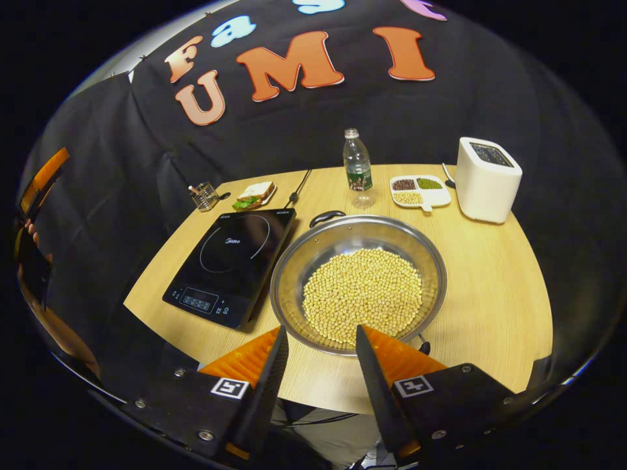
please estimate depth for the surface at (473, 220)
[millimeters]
The surface at (473, 220) sits about 384mm away.
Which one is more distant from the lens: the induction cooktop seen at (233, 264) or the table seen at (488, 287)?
Probably the induction cooktop.
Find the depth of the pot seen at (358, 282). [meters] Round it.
0.32m.
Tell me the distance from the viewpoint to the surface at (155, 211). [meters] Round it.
It's 0.85m away.
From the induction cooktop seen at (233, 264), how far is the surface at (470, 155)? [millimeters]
I'd say 561mm.
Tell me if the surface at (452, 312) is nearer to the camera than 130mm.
no
